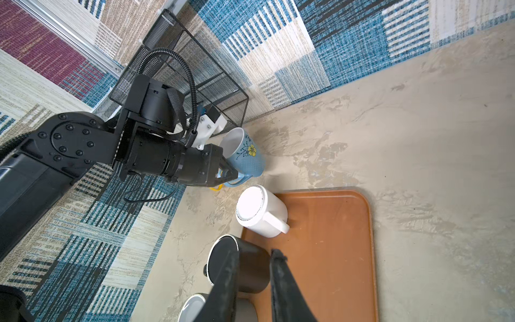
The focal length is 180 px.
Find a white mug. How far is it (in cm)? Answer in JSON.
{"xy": [261, 211], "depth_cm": 33.6}
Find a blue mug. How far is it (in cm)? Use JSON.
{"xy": [242, 154], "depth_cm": 38.3}
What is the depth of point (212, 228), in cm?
53.0
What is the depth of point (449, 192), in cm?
25.1
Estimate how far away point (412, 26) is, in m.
0.375
